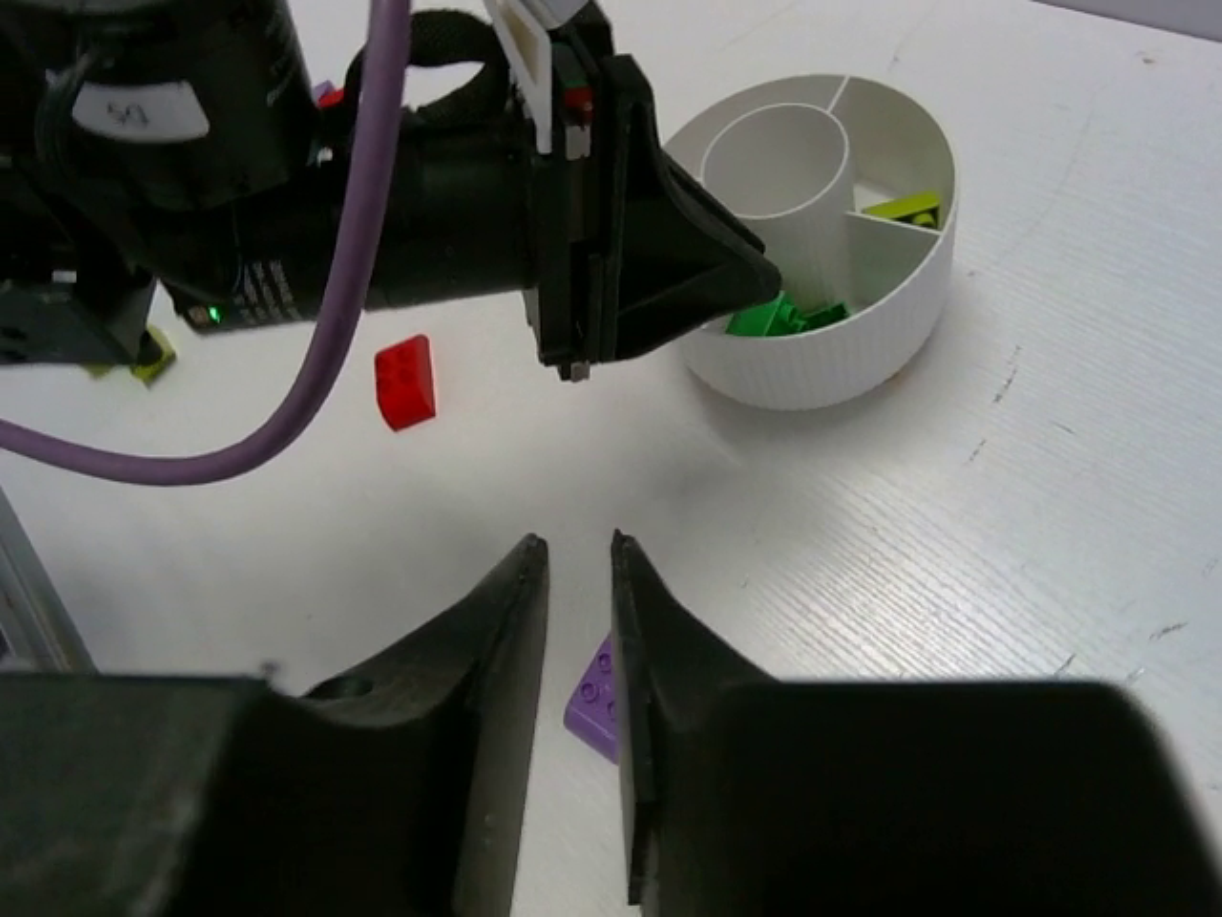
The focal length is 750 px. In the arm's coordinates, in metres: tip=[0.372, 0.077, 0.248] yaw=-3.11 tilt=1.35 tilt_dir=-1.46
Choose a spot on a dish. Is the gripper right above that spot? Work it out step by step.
Dish: at (821, 373)
Spot straight below the gripper: (759, 710)
Gap right in the image ≈ 0.049 m
Gap up in the image ≈ 0.134 m
Image right, in the arm's axes = (cos(yaw), sin(yaw)) = (cos(-3.11), sin(-3.11)) = (-1.000, -0.032)
Image up, in the arm's axes = (-sin(yaw), cos(yaw)) = (0.032, -1.000)
Move = gap right · image right + gap up · image up = 0.049 · (-1.000, -0.032) + 0.134 · (0.032, -1.000) = (-0.045, -0.136) m
Goal = tip + move = (0.372, 0.077) + (-0.045, -0.136) = (0.327, -0.059) m
Distance to move = √((-0.045)² + (-0.136)²) = 0.143 m
Lined up (within 0.02 m)? 0.143 ≥ 0.02, so no
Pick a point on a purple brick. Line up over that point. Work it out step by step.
Purple brick: at (596, 694)
Spot straight below the gripper: (759, 710)
Gap right in the image ≈ -0.073 m
Gap up in the image ≈ 0.007 m
Image right, in the arm's axes = (cos(yaw), sin(yaw)) = (cos(-3.11), sin(-3.11)) = (-1.000, -0.032)
Image up, in the arm's axes = (-sin(yaw), cos(yaw)) = (0.032, -1.000)
Move = gap right · image right + gap up · image up = -0.073 · (-1.000, -0.032) + 0.007 · (0.032, -1.000) = (0.073, -0.005) m
Goal = tip + move = (0.372, 0.077) + (0.073, -0.005) = (0.445, 0.072) m
Distance to move = √(0.073² + (-0.005)²) = 0.073 m
Lined up to begin with (within 0.02 m)? 0.073 ≥ 0.02, so no
